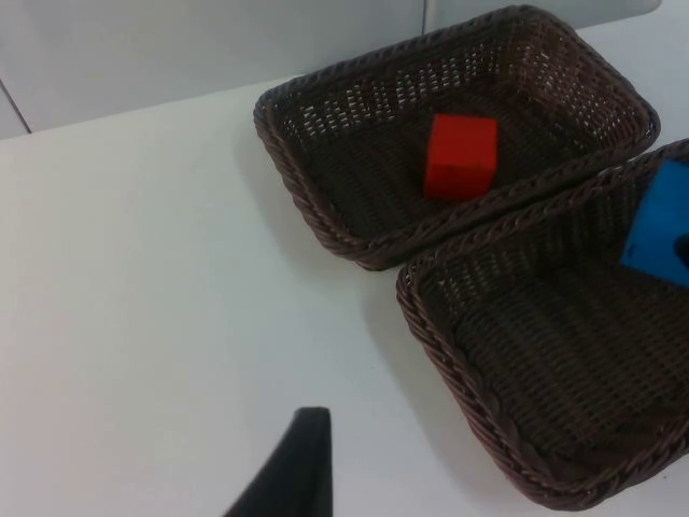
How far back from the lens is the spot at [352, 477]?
0.443 m.
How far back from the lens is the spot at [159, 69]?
0.616 m.
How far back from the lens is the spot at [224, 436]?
0.461 m.
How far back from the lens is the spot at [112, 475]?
0.449 m.
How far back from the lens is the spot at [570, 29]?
0.587 m.
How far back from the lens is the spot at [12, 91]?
0.590 m.
